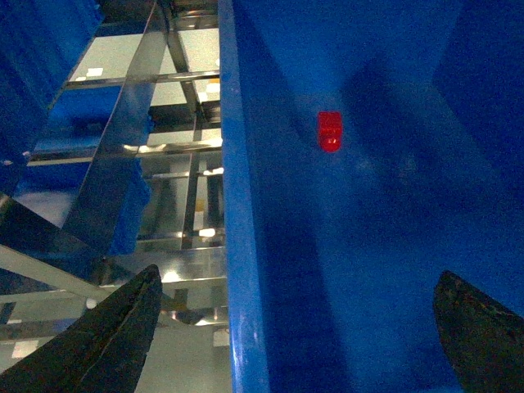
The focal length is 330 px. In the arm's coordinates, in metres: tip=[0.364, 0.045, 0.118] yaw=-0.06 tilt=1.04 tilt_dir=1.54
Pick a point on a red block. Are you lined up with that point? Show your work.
Red block: at (329, 132)
Where the gripper would land if it went straight down: (288, 350)
Error right in the image ~ 0.060 m
Error up in the image ~ 0.280 m
Image right, in the arm's axes = (cos(yaw), sin(yaw)) = (cos(-0.06), sin(-0.06)) = (0.998, -0.060)
Image up, in the arm's axes = (-sin(yaw), cos(yaw)) = (0.060, 0.998)
Move = error right * image right + error up * image up = 0.060 * (0.998, -0.060) + 0.280 * (0.060, 0.998) = (0.077, 0.276) m
Target = tip + move = (0.364, 0.045) + (0.077, 0.276) = (0.441, 0.321) m
Distance to move = sqrt(0.077**2 + 0.276**2) = 0.287 m
Lined up (within 0.02 m)? 0.287 >= 0.02, so no
